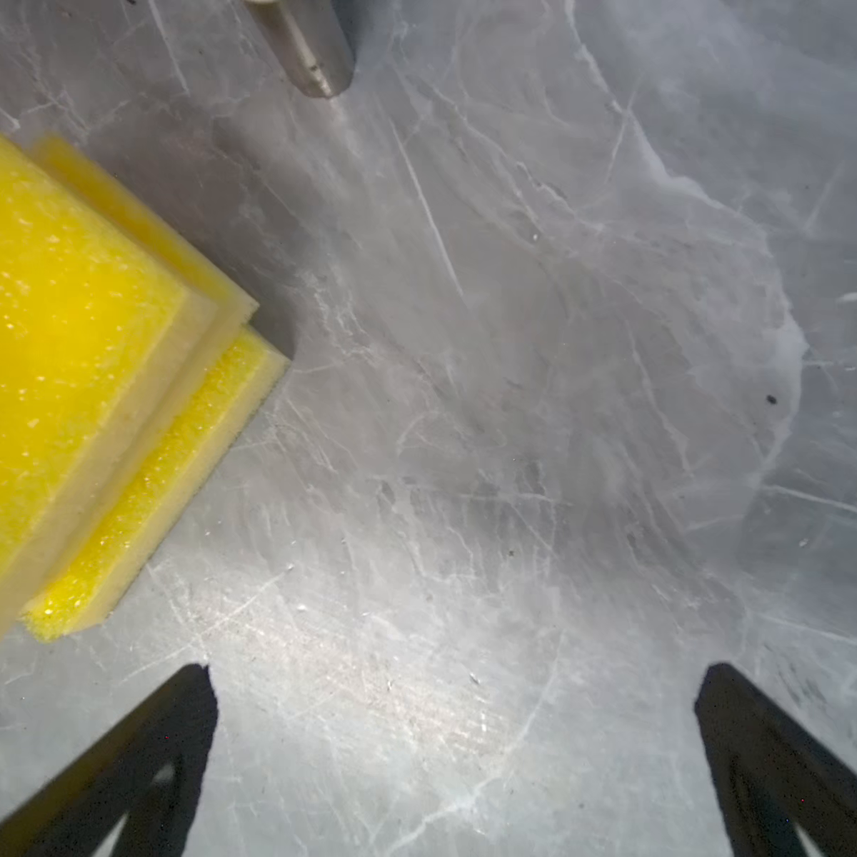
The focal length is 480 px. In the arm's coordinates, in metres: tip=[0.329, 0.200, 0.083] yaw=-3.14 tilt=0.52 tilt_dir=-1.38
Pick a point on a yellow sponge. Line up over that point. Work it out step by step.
Yellow sponge: at (4, 334)
Where the gripper would land: (479, 583)
Offset right in the image ≈ -0.104 m
Offset up in the image ≈ 0.069 m
Image right, in the arm's axes = (cos(yaw), sin(yaw)) = (cos(-3.14), sin(-3.14)) = (-1.000, -0.002)
Image up, in the arm's axes = (-sin(yaw), cos(yaw)) = (0.002, -1.000)
Move = offset right * image right + offset up * image up = -0.104 * (-1.000, -0.002) + 0.069 * (0.002, -1.000) = (0.104, -0.069) m
New position = tip + move = (0.329, 0.200) + (0.104, -0.069) = (0.433, 0.131) m
Length of the move = sqrt(0.104^2 + (-0.069)^2) = 0.125 m
Already lined up (within 0.02 m)? 0.125 >= 0.02, so no
